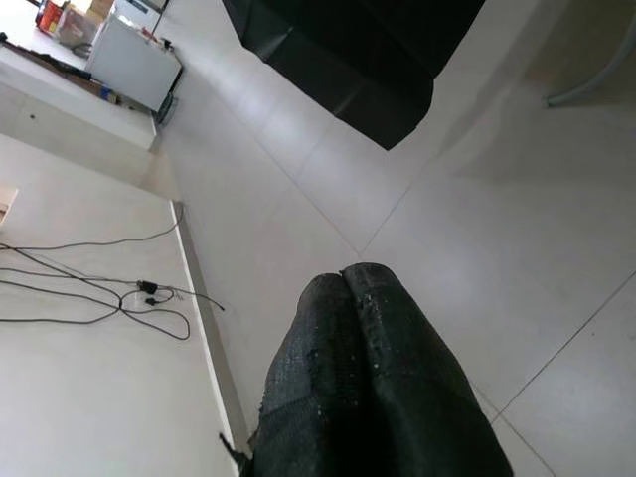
Between pixel x=533, y=99 and pixel x=319, y=204, how much farther out is the latter? -> The gap is 46.9 cm.
Pixel x=355, y=358 or pixel x=608, y=348, farther from camera? -> Pixel x=608, y=348 is the farther one.
Need depth of pixel x=546, y=344 from the camera. -> It's about 72.6 cm away.
